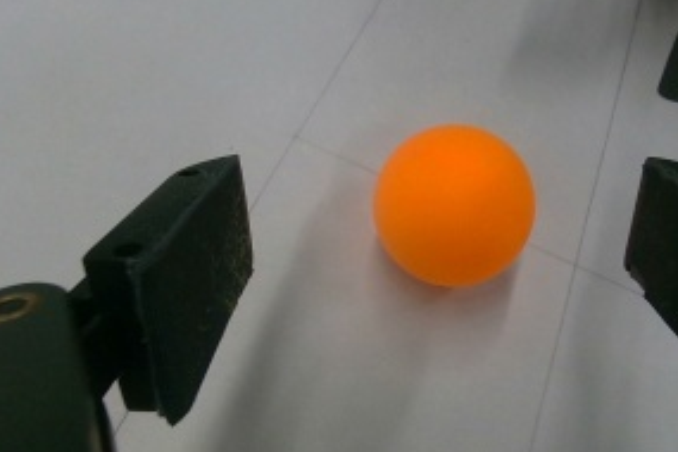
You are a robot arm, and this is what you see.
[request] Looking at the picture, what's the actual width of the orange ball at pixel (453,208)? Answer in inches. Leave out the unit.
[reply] 1.5
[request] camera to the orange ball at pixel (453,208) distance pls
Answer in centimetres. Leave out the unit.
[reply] 11.3
